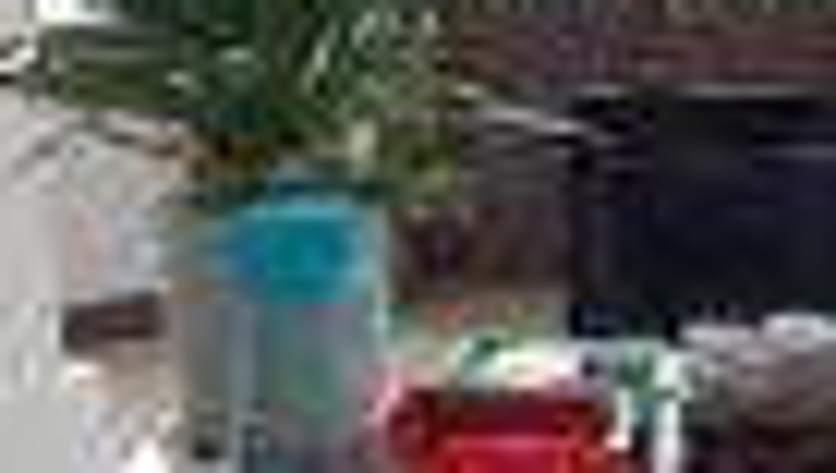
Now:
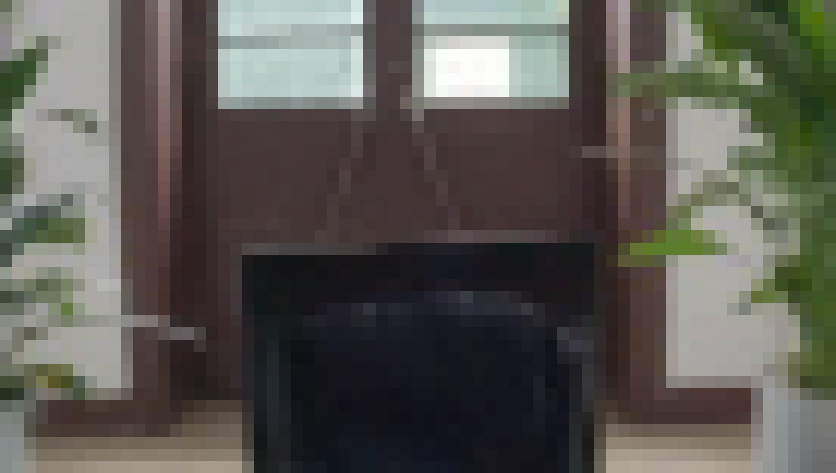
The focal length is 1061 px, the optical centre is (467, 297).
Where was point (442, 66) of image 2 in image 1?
out of view
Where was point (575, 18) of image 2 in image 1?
out of view
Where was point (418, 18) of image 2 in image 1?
out of view
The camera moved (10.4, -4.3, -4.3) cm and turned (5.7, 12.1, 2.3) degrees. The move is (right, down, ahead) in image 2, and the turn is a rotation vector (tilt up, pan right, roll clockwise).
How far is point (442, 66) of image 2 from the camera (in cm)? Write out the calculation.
Match in image 1: out of view, so can't triangulate
Depth by eye ≈ 387.9 cm
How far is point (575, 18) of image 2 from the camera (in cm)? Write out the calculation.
Match in image 1: out of view, so can't triangulate
Depth by eye ≈ 383.2 cm
